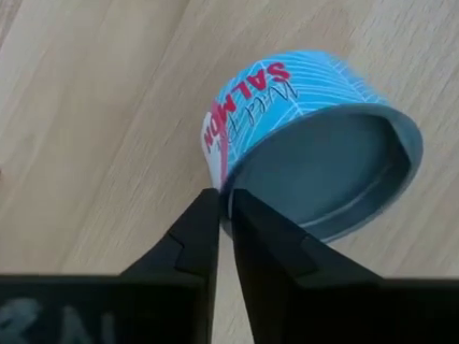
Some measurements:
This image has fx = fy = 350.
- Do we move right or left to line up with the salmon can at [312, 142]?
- right
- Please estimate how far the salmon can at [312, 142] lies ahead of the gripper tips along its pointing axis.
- 0.011 meters
